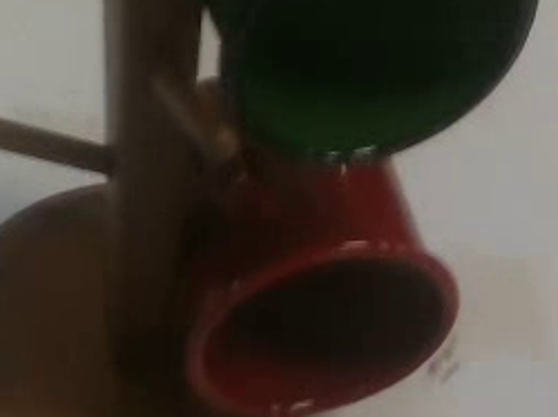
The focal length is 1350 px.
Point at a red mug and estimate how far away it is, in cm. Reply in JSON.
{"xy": [324, 304], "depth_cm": 52.5}
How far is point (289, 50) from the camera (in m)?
0.396
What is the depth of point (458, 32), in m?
0.386
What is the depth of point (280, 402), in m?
0.499
